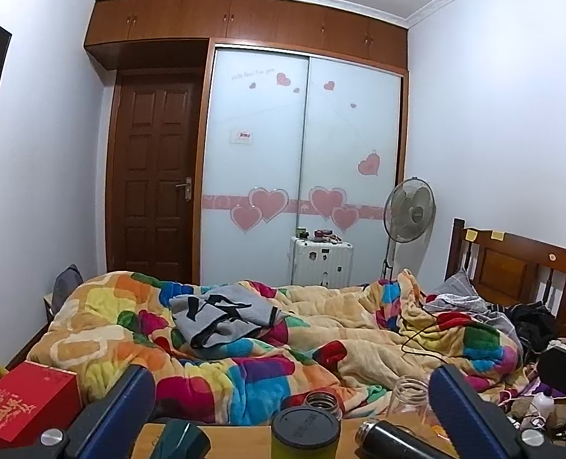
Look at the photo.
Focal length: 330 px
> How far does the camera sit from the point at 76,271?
181.4 centimeters
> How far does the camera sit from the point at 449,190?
191.8 centimeters
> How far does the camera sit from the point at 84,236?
242.8 centimeters
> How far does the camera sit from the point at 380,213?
252.9 centimeters
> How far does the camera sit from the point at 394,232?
198.7 centimeters
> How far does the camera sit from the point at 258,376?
70.0 centimeters
